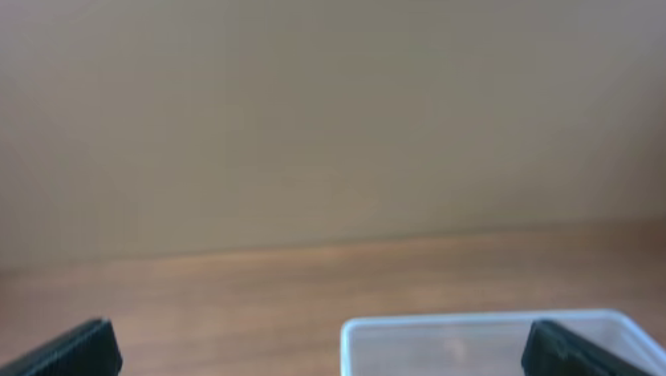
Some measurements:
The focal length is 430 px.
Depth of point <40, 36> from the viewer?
54.7 centimetres
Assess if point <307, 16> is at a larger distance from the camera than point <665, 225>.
no
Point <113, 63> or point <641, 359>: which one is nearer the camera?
point <641, 359>
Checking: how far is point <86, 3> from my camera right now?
53.9 centimetres
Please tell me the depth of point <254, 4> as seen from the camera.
56.9 centimetres
